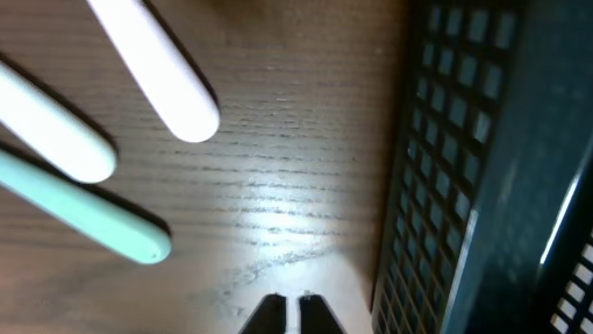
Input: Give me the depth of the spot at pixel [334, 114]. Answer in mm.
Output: Estimated at 167 mm.
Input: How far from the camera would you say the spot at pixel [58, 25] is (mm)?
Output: I'd estimate 138 mm.
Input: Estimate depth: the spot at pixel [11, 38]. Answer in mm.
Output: The spot at pixel [11, 38] sits about 138 mm away.
